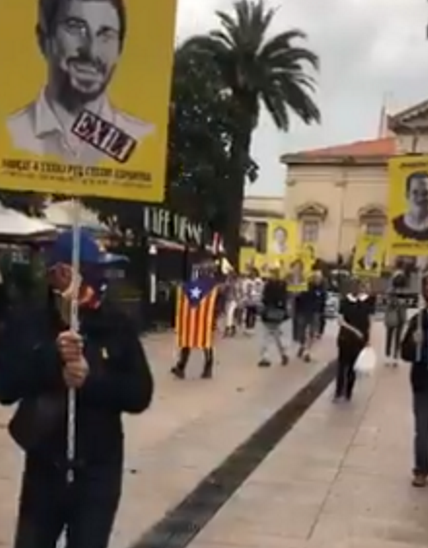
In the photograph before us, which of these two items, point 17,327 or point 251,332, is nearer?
point 17,327

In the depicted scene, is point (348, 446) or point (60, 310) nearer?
point (60, 310)

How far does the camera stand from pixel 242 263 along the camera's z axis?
1367 inches

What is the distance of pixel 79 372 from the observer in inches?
138

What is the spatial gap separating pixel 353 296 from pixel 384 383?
2.48 m

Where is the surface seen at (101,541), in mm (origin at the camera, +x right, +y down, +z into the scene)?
(-385, 917, 3671)

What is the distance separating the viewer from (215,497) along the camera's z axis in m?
7.34

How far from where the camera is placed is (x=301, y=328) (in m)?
19.4

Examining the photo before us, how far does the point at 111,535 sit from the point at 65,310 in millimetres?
2603

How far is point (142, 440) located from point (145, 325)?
41.7 ft

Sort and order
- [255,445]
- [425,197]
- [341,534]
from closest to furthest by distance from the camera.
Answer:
[341,534] < [255,445] < [425,197]

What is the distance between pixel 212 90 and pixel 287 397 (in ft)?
55.3

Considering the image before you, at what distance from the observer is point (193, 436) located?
974 centimetres

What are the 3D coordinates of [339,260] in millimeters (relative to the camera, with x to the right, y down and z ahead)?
(8686, -939, 75122)

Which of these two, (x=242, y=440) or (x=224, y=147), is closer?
(x=242, y=440)

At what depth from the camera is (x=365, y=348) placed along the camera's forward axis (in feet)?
41.9

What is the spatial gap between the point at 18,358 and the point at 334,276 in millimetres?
45508

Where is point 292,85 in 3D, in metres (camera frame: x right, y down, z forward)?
(2.82, -6.77, 38.91)

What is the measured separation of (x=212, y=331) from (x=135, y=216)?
27.0 ft

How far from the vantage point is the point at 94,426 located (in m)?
3.63

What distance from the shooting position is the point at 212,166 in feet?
96.6

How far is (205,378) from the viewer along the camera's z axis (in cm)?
1475

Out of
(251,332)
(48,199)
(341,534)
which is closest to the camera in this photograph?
(341,534)
